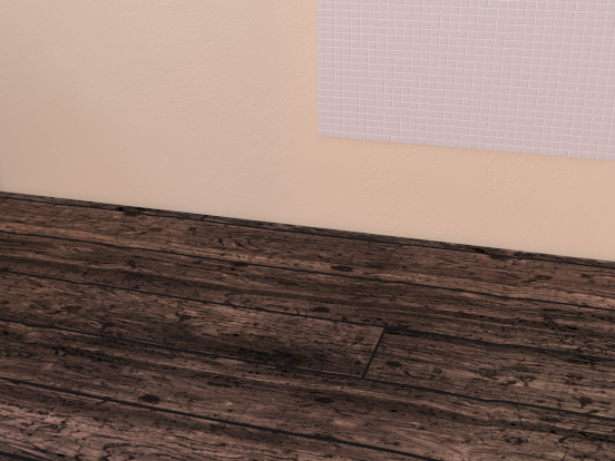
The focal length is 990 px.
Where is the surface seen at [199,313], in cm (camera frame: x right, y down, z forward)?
(-24, 19, 220)

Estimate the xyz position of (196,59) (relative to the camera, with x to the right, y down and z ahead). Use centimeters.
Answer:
(-28, -43, 249)

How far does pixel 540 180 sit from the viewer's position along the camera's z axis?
2377 mm

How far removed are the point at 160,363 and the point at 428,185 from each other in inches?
33.1

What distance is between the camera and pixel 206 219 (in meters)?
2.67

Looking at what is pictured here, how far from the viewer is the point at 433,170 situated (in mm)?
2443

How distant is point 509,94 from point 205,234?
0.85m

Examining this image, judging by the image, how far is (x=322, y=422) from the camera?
1.84m

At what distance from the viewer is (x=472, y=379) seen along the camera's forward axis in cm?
197

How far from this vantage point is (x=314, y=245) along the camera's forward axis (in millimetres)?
2516

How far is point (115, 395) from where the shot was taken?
75.3 inches

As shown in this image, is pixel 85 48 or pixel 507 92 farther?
pixel 85 48

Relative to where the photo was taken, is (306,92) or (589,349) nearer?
(589,349)

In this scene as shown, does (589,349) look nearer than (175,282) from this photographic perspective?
Yes

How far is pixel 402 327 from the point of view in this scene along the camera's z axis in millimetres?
2144

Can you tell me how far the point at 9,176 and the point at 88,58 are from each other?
491 mm

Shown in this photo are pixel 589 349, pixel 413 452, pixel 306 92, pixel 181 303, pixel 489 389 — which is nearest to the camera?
pixel 413 452

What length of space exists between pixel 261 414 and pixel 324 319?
1.23 feet

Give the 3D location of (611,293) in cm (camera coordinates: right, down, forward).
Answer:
(68, 14, 228)

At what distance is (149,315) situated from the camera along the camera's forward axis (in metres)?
2.19

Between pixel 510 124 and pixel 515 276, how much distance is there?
357 mm

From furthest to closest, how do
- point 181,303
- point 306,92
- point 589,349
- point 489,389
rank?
point 306,92 → point 181,303 → point 589,349 → point 489,389

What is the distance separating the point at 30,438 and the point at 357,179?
3.57ft
